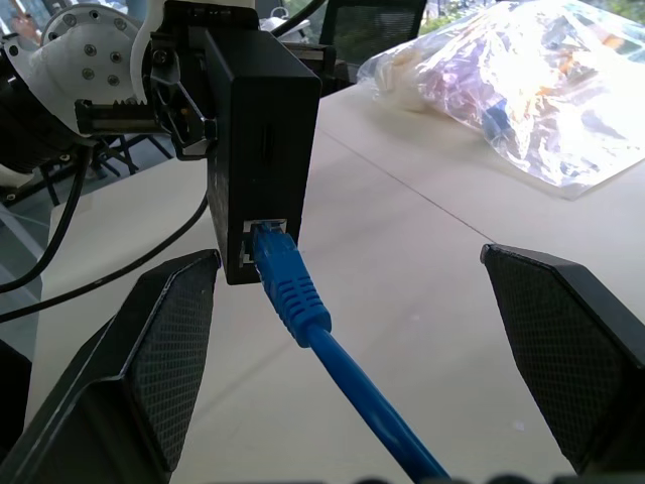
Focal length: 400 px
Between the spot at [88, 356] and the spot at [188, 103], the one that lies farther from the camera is the spot at [188, 103].
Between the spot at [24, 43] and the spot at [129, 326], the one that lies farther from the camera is the spot at [24, 43].
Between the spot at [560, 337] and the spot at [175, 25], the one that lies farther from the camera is the spot at [175, 25].
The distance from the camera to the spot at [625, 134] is 36.4 cm.
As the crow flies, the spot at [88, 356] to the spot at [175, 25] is 13.5 cm.
